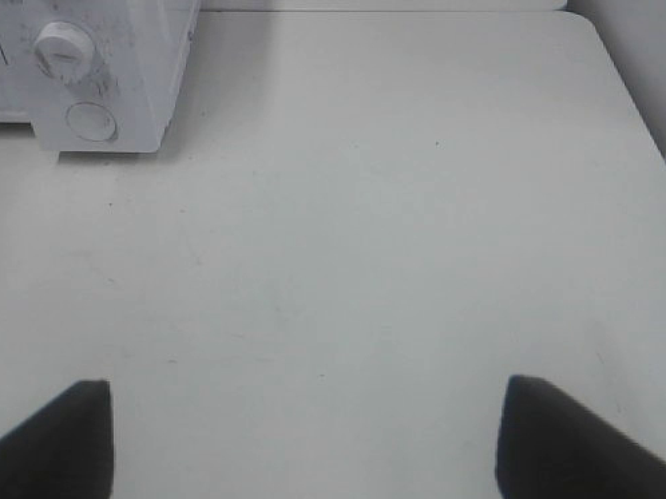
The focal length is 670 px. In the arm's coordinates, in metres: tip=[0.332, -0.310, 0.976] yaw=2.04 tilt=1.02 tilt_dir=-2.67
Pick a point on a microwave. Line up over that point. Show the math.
Microwave: at (134, 38)
Spot straight below the gripper: below the picture
Error right in the picture ≈ -0.108 m
Error up in the picture ≈ 0.336 m
Picture right, in the arm's axes = (cos(yaw), sin(yaw)) = (cos(2.04), sin(2.04)) = (-0.452, 0.892)
Picture up, in the arm's axes = (-sin(yaw), cos(yaw)) = (-0.892, -0.452)
Move = error right · picture right + error up · picture up = -0.108 · (-0.452, 0.892) + 0.336 · (-0.892, -0.452) = (-0.251, -0.248) m
Goal = tip + move = (0.332, -0.310) + (-0.251, -0.248) = (0.081, -0.558) m
Length of the move = √((-0.251)² + (-0.248)²) = 0.353 m
Lined up already (within 0.02 m)? 0.353 ≥ 0.02, so no
